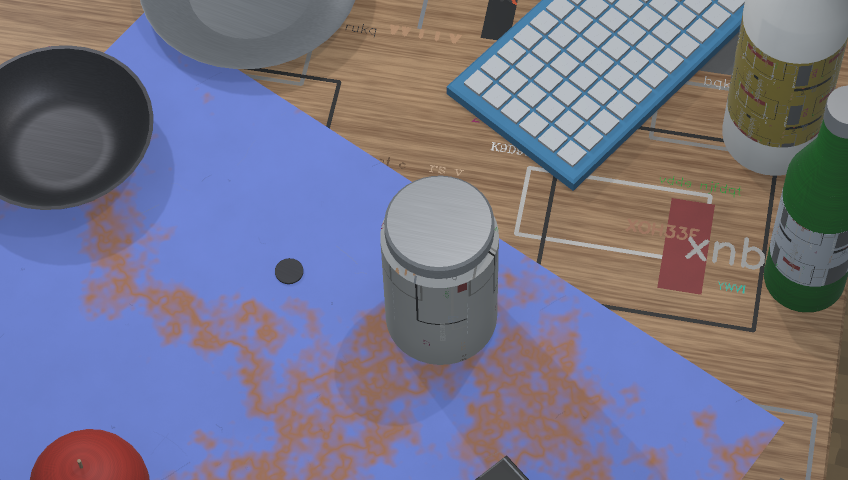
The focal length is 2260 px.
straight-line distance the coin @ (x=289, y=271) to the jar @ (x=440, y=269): 0.19 metres
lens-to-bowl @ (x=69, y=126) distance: 1.74 metres
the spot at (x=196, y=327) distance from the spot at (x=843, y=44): 0.51 metres
